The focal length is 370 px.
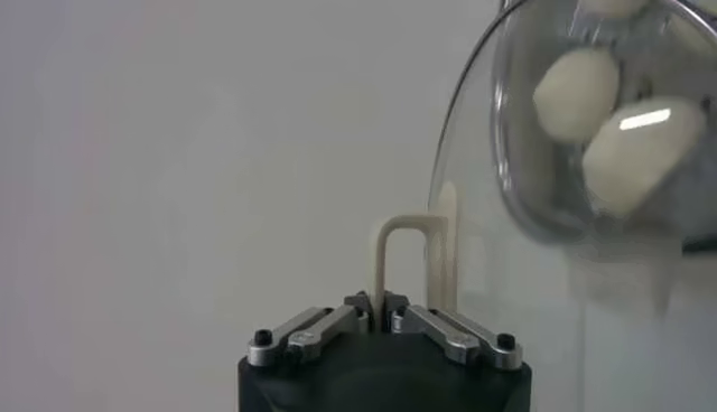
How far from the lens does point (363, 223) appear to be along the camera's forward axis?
589 mm

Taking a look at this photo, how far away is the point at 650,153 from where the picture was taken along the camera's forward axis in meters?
0.234

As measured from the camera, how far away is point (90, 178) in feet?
2.025

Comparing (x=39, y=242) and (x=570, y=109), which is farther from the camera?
(x=39, y=242)

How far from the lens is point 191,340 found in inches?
23.74

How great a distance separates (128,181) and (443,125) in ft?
1.735

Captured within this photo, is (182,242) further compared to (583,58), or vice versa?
(182,242)

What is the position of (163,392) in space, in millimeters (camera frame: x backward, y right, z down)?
(-603, -325, 305)

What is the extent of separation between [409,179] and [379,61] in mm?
198

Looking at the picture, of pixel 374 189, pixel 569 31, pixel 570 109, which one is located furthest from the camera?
pixel 374 189

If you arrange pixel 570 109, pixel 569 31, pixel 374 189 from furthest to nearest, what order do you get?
pixel 374 189 > pixel 569 31 > pixel 570 109

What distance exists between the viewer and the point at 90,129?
61.8 centimetres

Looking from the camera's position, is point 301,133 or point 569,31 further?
point 301,133

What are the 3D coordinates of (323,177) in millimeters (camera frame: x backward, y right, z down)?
(-597, -60, -49)

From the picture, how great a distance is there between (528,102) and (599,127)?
0.079 metres

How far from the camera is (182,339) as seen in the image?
23.79 inches

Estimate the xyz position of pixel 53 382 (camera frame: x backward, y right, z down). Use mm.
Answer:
(-616, -518, 295)

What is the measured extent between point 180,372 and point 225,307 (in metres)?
0.132

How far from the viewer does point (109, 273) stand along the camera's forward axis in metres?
0.615

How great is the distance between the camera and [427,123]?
0.585m

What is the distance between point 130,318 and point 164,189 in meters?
0.223

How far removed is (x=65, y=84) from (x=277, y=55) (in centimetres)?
36.7

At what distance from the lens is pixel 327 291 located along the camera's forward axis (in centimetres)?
58.8
